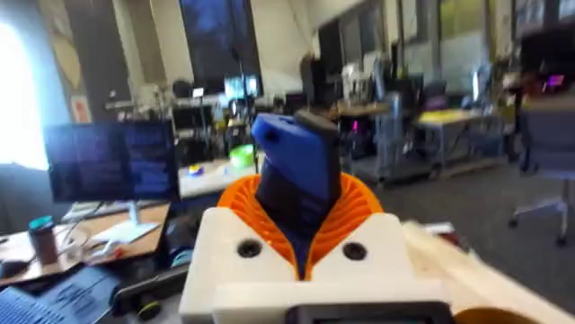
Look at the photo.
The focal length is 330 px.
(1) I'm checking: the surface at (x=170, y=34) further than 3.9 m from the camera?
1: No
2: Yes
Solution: 2: Yes
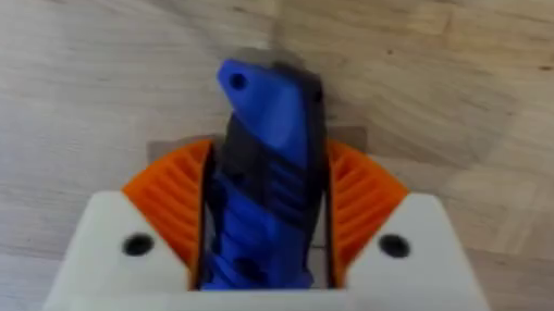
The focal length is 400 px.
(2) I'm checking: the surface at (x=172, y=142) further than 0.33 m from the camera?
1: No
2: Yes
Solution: 1: No
